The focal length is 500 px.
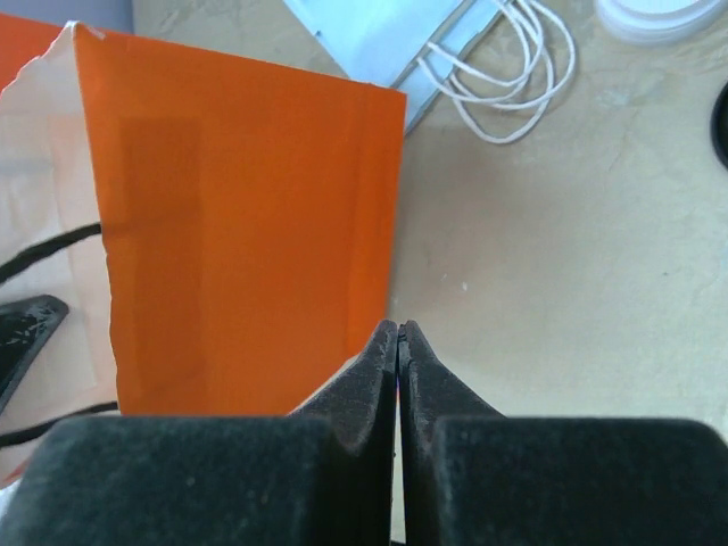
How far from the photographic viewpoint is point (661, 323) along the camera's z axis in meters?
0.324

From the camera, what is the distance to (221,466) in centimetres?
3.3

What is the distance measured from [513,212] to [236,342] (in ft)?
0.770

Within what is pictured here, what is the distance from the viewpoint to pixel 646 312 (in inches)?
12.97

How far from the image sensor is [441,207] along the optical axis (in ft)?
1.411

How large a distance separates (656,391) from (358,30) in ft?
1.312

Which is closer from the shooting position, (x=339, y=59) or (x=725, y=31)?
(x=725, y=31)

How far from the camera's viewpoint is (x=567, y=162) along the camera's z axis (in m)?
0.364

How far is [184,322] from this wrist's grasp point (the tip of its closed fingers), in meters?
0.156

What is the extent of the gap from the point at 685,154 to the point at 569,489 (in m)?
0.364

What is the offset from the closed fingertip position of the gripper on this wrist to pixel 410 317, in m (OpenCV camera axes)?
(0.032, 0.023, 0.300)

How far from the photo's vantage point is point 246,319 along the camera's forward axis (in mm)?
297

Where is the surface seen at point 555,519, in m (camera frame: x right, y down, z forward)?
(0.012, 0.015, 0.029)

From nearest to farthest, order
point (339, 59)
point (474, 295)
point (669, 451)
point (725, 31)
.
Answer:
point (669, 451)
point (725, 31)
point (474, 295)
point (339, 59)

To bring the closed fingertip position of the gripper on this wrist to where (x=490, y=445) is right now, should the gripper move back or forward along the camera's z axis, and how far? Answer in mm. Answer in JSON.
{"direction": "back", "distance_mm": 117}

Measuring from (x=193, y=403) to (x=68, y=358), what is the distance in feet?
0.214

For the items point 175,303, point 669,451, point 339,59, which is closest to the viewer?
point 669,451

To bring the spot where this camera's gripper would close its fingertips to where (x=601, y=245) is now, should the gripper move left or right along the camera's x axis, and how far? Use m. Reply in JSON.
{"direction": "right", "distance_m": 0.163}

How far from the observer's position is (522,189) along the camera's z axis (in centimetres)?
38.5

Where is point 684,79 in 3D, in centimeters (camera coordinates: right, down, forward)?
(21.6, -13.1, 31.6)

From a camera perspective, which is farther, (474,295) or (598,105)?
(474,295)

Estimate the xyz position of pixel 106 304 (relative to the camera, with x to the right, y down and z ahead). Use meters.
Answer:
(-0.128, 0.016, 0.255)

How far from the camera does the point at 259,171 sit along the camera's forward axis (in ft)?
0.937

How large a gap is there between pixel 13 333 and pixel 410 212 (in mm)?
306

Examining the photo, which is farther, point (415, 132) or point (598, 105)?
point (415, 132)

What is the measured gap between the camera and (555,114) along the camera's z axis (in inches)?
14.54

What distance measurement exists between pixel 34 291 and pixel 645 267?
0.363 m
